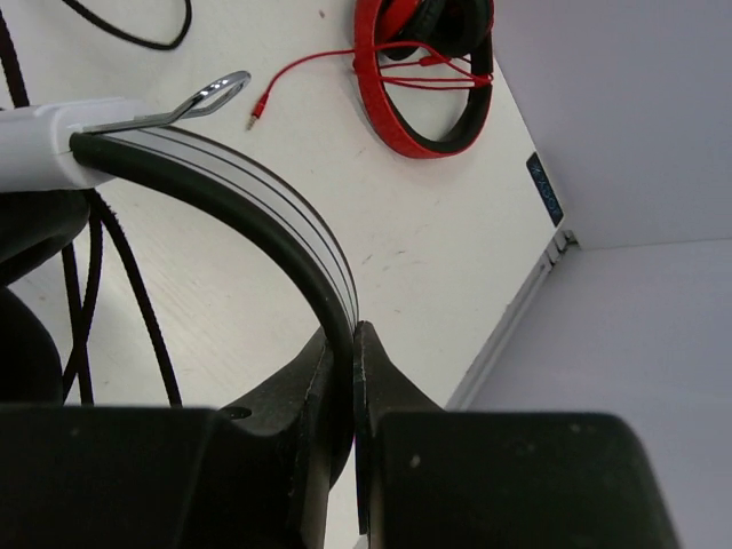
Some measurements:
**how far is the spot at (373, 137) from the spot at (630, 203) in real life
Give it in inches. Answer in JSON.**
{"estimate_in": 14.8}

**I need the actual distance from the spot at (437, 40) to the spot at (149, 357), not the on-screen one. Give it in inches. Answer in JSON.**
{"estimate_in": 16.1}

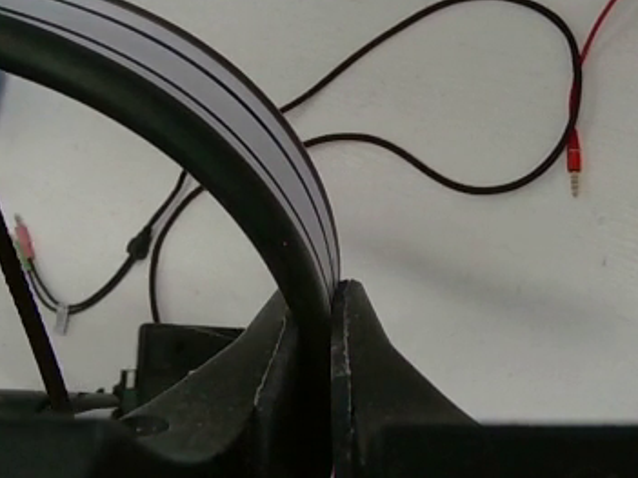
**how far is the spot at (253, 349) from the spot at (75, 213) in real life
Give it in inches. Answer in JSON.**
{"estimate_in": 21.0}

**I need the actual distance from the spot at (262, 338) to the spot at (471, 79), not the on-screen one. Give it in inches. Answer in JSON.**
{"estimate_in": 14.0}

